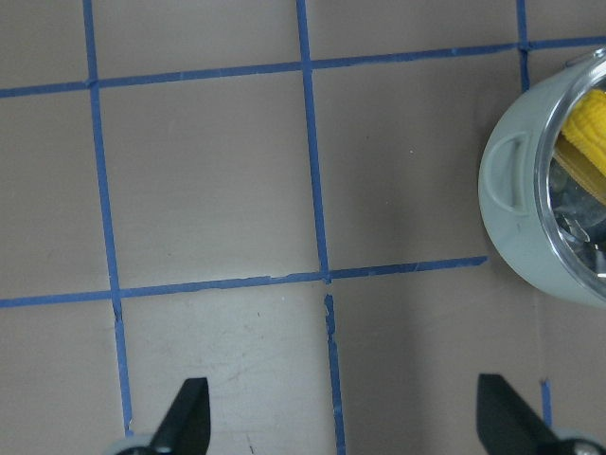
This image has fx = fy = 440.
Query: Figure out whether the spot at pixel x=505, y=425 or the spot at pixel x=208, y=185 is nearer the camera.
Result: The spot at pixel x=505, y=425
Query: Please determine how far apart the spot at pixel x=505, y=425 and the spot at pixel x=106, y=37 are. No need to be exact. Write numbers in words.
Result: Fifty-three centimetres
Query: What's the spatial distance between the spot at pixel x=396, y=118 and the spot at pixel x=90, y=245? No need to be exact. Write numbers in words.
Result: Thirty-seven centimetres
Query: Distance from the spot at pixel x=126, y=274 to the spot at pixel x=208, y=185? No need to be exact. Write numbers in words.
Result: Fourteen centimetres
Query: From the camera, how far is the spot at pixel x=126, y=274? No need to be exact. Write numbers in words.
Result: Fifty centimetres
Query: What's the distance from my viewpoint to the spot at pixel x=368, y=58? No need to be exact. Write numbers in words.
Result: Forty-nine centimetres
